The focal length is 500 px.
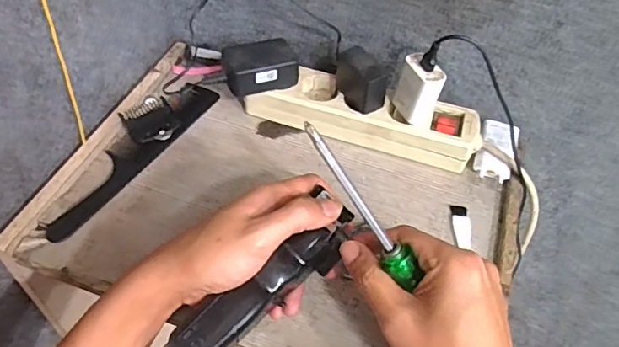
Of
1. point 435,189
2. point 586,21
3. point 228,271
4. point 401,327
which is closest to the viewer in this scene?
point 401,327

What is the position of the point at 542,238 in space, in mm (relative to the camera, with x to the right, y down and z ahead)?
(290, 81, 622)

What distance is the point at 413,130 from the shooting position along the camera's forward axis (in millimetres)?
469

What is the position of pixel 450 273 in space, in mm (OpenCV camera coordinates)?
(84, 59, 298)

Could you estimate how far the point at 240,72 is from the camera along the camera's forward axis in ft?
1.501

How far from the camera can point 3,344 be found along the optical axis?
46.1 cm

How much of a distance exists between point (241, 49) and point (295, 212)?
0.210m

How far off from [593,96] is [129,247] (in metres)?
0.435

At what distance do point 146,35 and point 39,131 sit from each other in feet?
0.533

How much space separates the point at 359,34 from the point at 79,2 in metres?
0.253

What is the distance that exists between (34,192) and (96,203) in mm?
52

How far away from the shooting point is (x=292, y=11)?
49.9 cm

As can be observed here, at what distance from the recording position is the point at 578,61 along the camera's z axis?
1.445 feet

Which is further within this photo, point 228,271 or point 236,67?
point 236,67

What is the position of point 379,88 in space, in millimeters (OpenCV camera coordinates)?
(66, -79, 466)

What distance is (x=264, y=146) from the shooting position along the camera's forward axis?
498 millimetres

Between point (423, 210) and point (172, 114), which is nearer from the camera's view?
point (423, 210)

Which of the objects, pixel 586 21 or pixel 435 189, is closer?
pixel 586 21

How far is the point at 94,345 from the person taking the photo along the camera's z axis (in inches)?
12.78

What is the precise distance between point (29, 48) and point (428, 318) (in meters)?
0.346

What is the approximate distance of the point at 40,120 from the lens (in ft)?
1.363

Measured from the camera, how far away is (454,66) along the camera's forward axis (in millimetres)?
487

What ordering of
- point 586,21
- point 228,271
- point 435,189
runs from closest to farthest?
point 228,271 → point 586,21 → point 435,189
